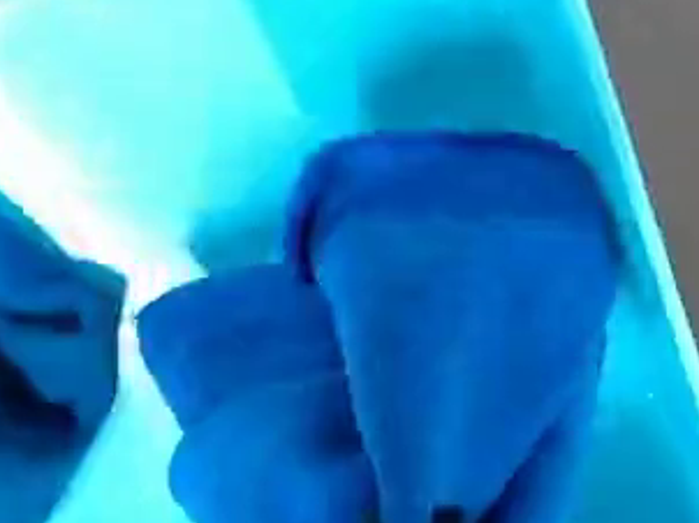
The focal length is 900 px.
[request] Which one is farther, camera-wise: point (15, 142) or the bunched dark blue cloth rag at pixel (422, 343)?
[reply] point (15, 142)
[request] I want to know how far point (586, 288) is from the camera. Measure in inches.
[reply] 7.2
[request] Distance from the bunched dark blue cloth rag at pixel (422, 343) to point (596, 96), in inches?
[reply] 2.6
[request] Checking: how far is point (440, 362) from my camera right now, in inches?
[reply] 6.4
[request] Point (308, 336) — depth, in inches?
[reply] 8.7
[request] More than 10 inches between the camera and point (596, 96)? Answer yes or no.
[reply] no
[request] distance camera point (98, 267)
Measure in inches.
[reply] 12.4
